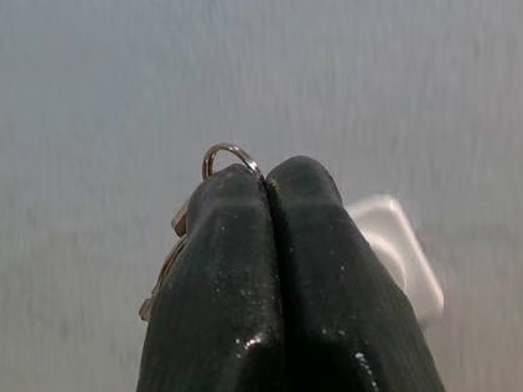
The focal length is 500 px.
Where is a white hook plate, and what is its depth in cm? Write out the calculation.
Position in the image: (403, 251)
Opposite edges: (368, 199), (441, 313)
Size in pixels = sqrt((441 - 368)**2 + (313 - 199)**2) = 135 px
Real size ~ 4.1 cm
Depth = focal length * real size / size in pixels = 500 * 4.1 / 135 = 15.2 cm
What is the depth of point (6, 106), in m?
0.203
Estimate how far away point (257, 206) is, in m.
0.075
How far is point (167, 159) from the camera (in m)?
0.183
